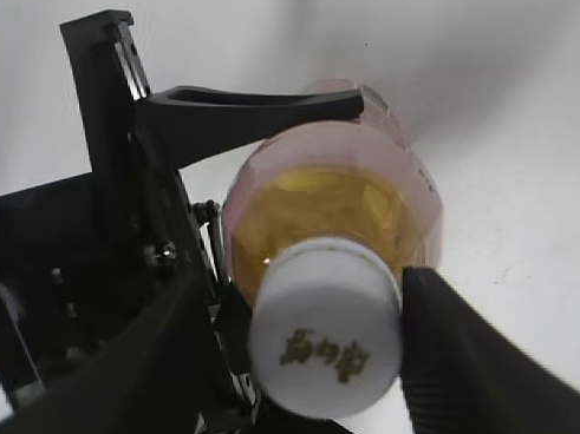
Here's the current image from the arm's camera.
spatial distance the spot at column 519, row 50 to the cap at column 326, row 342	22.9 cm.
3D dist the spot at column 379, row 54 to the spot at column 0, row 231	20.6 cm.
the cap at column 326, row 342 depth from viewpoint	10.7 cm.
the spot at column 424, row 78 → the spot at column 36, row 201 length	19.9 cm.
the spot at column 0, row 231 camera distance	19.0 cm.
